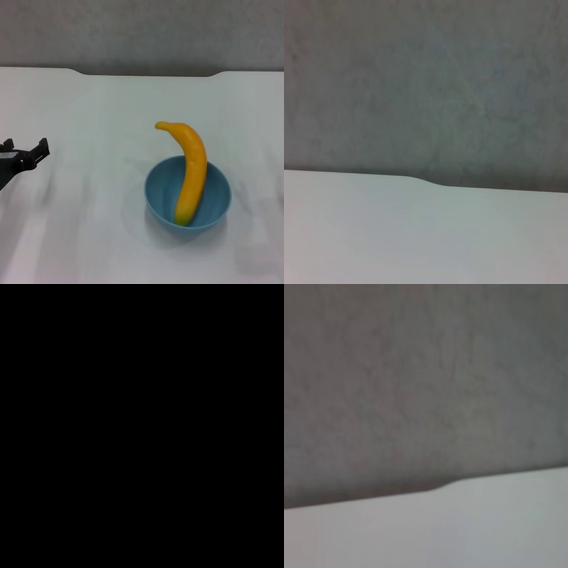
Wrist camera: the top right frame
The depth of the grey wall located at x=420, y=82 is 50.1cm.
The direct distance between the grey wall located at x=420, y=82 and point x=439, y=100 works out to 3.7cm.
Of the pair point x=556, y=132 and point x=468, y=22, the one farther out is point x=556, y=132.
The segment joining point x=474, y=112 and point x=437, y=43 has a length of 11.3cm.
